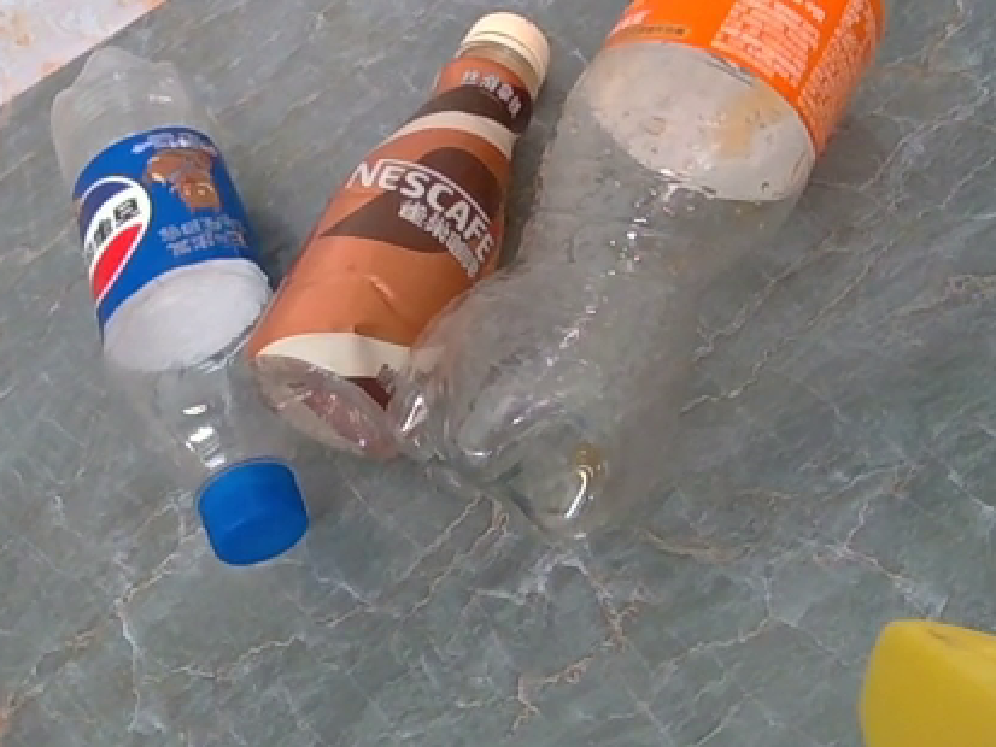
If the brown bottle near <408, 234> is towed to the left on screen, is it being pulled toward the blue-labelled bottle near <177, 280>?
yes
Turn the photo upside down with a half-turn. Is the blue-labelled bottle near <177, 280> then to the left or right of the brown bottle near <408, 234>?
right
